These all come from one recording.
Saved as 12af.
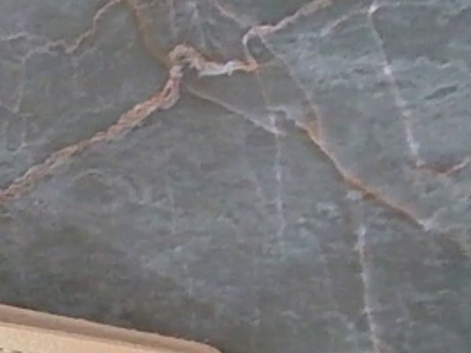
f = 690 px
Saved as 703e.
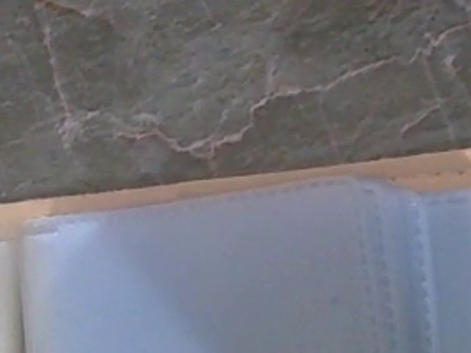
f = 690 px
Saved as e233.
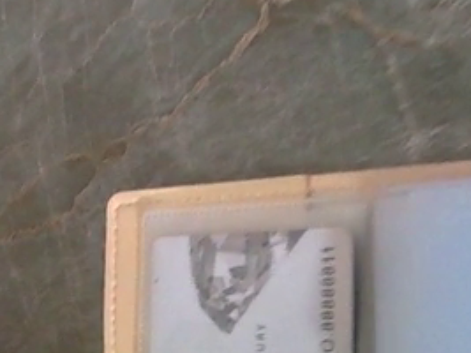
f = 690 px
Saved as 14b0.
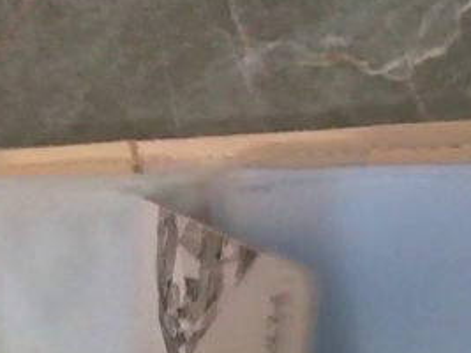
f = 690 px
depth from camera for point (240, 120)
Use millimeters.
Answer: 114 mm
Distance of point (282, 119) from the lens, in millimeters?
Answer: 110 mm
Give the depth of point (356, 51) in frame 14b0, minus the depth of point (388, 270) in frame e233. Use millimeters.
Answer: -31 mm
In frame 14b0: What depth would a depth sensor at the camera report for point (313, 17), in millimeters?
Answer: 108 mm
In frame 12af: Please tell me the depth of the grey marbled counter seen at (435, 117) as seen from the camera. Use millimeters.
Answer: 91 mm
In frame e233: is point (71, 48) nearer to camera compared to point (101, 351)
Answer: nope
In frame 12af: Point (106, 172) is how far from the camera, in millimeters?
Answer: 109 mm
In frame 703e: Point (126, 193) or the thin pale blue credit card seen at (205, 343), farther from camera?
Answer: point (126, 193)
